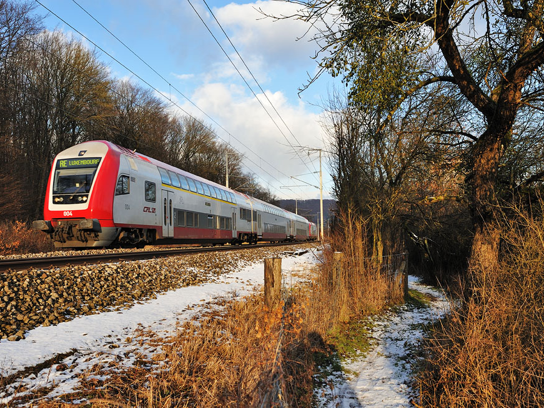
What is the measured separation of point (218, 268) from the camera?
37.9 feet

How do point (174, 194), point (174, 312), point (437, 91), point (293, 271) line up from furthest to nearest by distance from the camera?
1. point (174, 194)
2. point (293, 271)
3. point (437, 91)
4. point (174, 312)

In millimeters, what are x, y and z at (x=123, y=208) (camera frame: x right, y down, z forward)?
(-5008, 170, 13185)

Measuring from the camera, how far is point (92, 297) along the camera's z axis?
21.8 feet

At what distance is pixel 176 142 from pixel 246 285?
39525 millimetres

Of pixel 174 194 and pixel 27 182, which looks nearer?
pixel 174 194

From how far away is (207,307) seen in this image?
23.7 ft

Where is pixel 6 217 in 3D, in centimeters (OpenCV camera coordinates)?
(-1336, 66, 1982)

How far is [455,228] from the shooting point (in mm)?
13522

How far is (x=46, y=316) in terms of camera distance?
18.1 feet

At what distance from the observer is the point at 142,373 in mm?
4198

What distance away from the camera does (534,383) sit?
13.4ft

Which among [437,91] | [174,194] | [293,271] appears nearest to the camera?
[437,91]

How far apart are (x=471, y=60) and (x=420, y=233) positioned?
8334mm

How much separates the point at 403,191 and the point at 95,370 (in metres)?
9.53

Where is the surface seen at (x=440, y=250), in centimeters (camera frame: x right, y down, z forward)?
(674, 185, 1531)

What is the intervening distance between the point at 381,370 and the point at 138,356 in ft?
11.9

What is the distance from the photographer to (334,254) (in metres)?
8.38

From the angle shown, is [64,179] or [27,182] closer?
[64,179]

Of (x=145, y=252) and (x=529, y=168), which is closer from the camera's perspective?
(x=529, y=168)

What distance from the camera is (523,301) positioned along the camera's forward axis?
189 inches

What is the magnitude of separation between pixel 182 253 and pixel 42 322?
26.9ft

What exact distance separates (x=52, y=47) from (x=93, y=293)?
27753 mm
